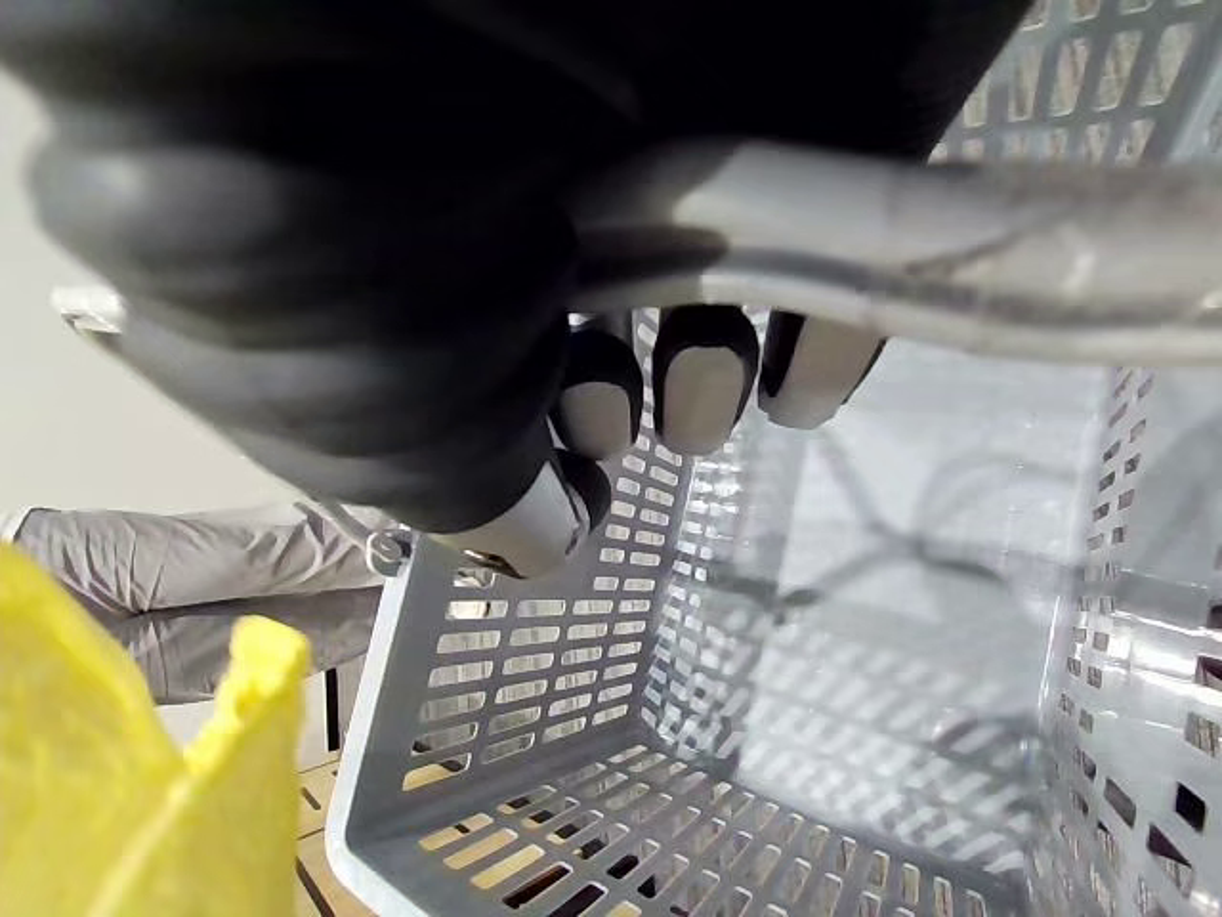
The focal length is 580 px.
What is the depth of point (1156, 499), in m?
0.173
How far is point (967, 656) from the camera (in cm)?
27.1
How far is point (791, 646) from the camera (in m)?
0.315
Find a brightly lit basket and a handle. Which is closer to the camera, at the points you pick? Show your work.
Brightly lit basket: at (571, 763), depth ≈ 29.8 cm
Handle: at (995, 239), depth ≈ 5.1 cm
Compare the depths: 5.1 < 29.8
Closer to the camera: handle
